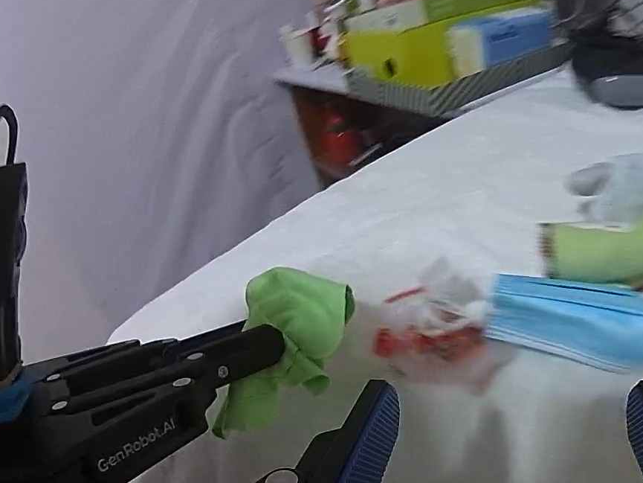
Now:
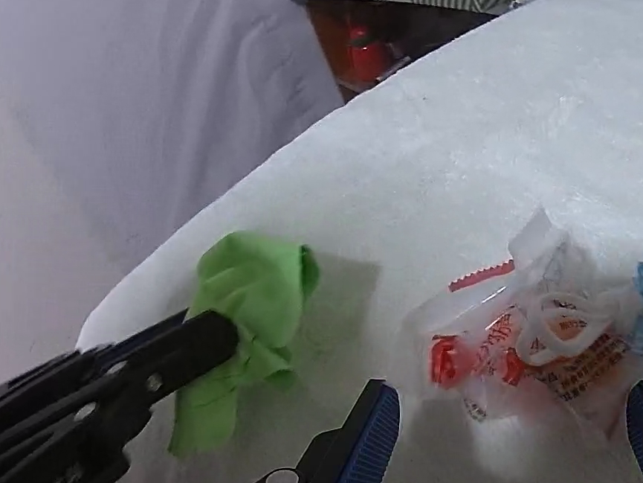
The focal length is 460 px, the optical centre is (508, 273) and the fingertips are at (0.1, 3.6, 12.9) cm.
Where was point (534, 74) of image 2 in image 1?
[462, 172]
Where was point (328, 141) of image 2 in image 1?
[314, 215]
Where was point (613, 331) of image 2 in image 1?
[474, 324]
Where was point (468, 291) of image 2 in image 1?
[396, 304]
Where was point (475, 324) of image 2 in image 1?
[399, 321]
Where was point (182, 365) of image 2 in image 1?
[244, 362]
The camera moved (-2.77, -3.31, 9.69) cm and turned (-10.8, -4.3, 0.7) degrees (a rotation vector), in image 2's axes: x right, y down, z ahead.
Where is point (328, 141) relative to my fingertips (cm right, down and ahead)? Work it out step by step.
Match in image 1: (314, 215)
Lens distortion: too large to triangulate
Depth by eye: about 25.7 cm
Right of the camera: about -10.9 cm
Down from the camera: about -8.0 cm
Offset = (right, down, depth) - fingertips = (-10.9, -8.0, 25.7) - (0.1, 3.6, 12.9) = (-11.0, -11.6, 12.8) cm
Between the fingers? no
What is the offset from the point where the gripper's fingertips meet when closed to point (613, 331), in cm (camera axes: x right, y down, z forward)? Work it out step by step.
Match in image 1: (474, 324)
Lens distortion: small
Corrected for the turn = (474, 324) rotated by (10.8, 4.3, -0.7) degrees = (509, 237)
Shift in x = 509 - 613 = -104 px
Pixels from centre = 509 - 508 = 1 px
Depth = (focal length * move right - pixels from centre * move ahead) / shift = (460 * (-2.77) - 1 * 9.69) / (-104) = (-1274.2 - 9.69) / (-104) = -1283.89 / (-104) = 12.3 cm
Right of the camera = (x - centre x) * depth / focal length = (613 - 508) * 12.3 / 460 = 2.8 cm
Down from the camera = (y - centre y) * depth / focal length = (331 - 273) * 12.3 / 460 = 1.6 cm
Offset = (right, down, depth) - fingertips = (2.8, 1.6, 12.3) - (0.1, 3.6, 12.9) = (2.7, -2.0, -0.6) cm
Between the fingers? no
